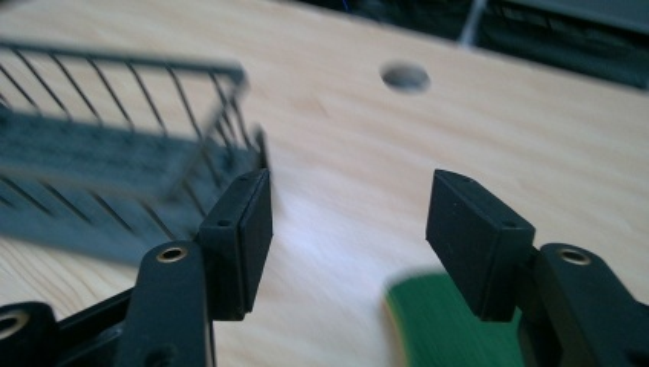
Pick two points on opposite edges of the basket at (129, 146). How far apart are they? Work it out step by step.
Real size ≈ 13.0 cm
Edges: (115, 259), (138, 57)
Size in pixels = sqrt((138 - 115)^2 + (259 - 57)^2) = 203 px
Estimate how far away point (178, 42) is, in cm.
39.7
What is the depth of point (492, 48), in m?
1.484
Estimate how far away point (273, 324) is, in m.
0.198
